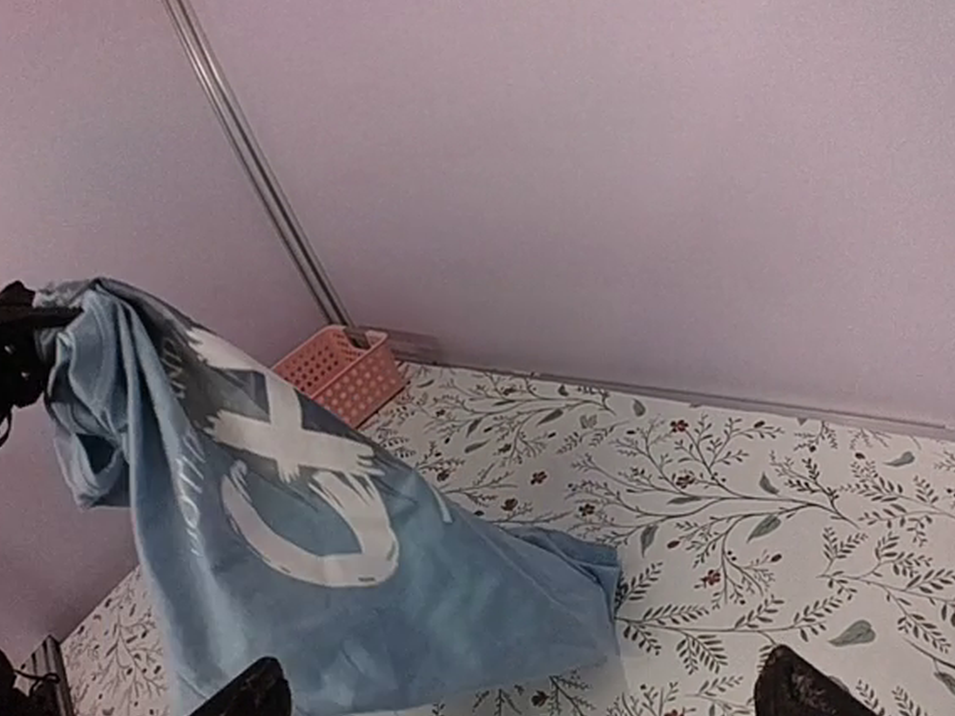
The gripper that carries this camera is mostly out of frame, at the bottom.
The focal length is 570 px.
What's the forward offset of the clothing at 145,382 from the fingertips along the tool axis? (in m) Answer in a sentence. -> The approach-axis offset between the TCP and the clothing at 145,382 is 0.184m.
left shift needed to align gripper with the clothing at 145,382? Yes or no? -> Yes
